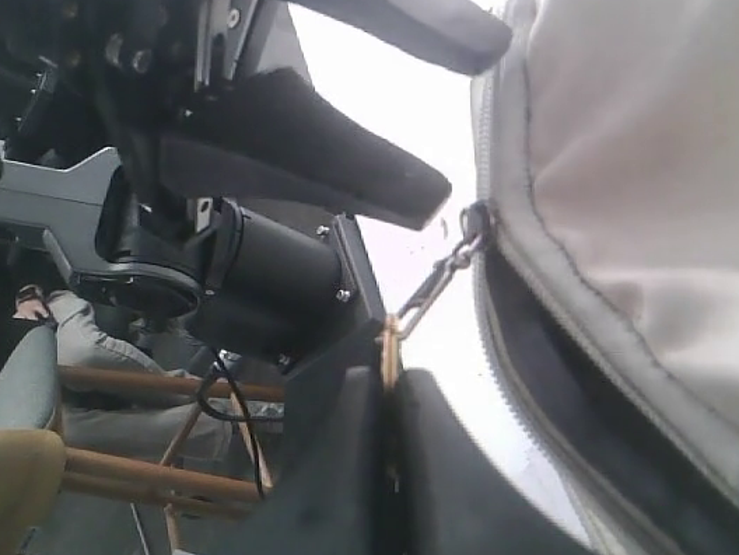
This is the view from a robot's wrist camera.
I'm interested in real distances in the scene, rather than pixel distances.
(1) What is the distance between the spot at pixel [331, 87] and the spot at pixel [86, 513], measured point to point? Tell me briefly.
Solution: Just about 2392mm.
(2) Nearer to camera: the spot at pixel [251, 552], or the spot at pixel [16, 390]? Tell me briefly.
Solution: The spot at pixel [251, 552] is nearer.
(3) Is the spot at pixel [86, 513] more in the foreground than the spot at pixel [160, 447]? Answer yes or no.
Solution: No.
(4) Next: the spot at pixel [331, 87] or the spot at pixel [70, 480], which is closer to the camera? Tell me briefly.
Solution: The spot at pixel [331, 87] is closer.
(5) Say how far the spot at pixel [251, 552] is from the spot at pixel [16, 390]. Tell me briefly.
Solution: The distance is about 1313mm.
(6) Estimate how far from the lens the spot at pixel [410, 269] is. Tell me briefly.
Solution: About 450mm from the camera.
